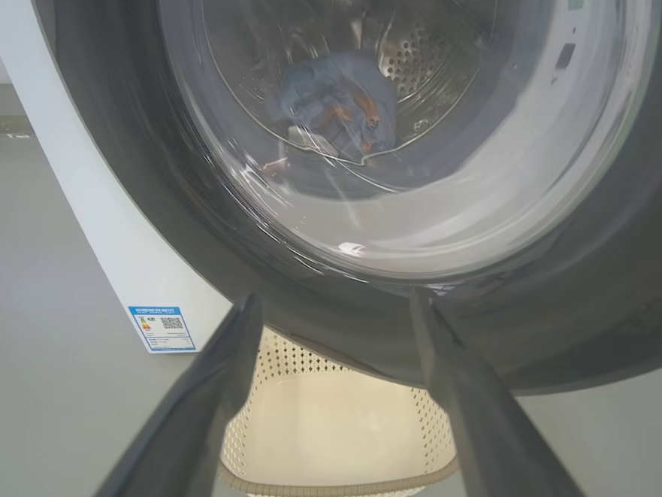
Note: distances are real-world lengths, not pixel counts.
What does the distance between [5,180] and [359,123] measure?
87.1 cm

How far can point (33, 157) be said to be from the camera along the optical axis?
0.895 meters

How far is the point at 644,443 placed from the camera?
0.475m

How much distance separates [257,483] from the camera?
1.100 feet

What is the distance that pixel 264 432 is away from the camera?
480mm

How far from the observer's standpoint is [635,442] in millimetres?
476

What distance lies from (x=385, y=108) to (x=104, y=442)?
53.1 centimetres

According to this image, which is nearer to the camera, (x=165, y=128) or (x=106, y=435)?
(x=165, y=128)

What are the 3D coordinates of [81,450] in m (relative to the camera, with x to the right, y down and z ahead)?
(-0.303, 0.246, 0.455)

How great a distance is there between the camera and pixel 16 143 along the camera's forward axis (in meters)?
0.936

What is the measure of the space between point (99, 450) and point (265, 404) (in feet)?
0.666

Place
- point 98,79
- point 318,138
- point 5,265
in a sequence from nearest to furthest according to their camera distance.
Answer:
point 98,79 < point 318,138 < point 5,265

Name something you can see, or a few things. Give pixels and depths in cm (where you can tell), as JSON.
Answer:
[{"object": "drum", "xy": [431, 54]}, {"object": "clothes", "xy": [338, 110], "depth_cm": 42.0}]

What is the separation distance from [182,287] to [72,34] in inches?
11.11

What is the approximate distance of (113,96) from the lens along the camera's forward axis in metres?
0.262

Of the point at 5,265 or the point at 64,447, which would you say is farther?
the point at 5,265

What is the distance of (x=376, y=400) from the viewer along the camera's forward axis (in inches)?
20.49

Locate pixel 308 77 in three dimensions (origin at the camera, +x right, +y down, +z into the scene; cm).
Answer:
(-2.5, -19.2, 40.7)
